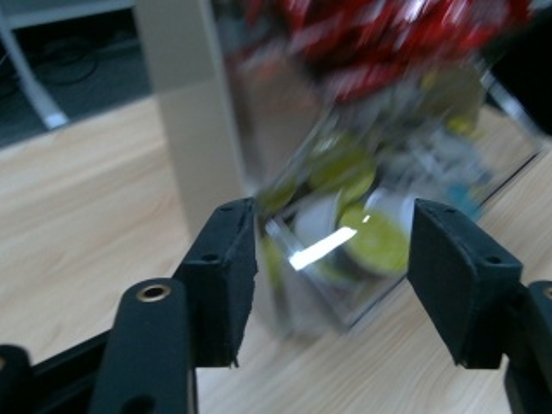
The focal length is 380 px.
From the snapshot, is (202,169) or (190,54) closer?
(190,54)

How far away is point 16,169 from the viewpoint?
389 millimetres

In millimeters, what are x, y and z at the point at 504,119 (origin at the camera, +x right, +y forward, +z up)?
(208, 328, 79)

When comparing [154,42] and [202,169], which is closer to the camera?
[154,42]

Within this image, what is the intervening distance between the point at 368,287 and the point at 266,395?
0.11 m

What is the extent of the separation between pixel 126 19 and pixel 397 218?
2.19 m

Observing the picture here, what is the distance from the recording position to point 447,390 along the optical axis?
25.6cm

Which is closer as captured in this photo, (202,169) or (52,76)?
(202,169)

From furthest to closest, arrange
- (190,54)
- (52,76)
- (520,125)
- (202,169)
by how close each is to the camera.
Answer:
(52,76), (520,125), (202,169), (190,54)

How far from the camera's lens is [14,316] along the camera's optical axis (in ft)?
0.94

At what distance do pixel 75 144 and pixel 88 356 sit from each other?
0.41m

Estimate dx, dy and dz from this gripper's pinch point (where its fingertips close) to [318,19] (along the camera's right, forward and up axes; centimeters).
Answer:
(-0.1, 2.0, 7.4)

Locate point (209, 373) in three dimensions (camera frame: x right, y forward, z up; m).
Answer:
(-0.046, 0.263, -0.116)

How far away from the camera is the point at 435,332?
0.28m

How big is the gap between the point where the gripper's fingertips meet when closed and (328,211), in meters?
0.14

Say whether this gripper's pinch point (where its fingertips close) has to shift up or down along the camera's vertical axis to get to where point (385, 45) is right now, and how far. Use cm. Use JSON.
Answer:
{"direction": "up", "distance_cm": 6.6}

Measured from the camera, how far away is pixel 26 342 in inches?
10.79

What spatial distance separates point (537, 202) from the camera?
382 millimetres

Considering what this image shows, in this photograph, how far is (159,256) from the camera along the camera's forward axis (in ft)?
1.07

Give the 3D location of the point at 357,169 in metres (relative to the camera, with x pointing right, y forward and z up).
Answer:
(0.065, 0.293, 0.029)

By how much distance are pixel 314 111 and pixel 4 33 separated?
176.4 cm

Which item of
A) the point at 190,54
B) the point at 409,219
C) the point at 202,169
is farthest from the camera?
the point at 409,219

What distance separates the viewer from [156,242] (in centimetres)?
33.6

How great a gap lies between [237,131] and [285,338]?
0.17 meters

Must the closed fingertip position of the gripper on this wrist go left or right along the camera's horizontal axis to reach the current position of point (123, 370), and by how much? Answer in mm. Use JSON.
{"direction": "left", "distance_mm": 36}

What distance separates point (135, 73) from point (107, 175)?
1.56 m

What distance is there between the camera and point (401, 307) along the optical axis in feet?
0.98
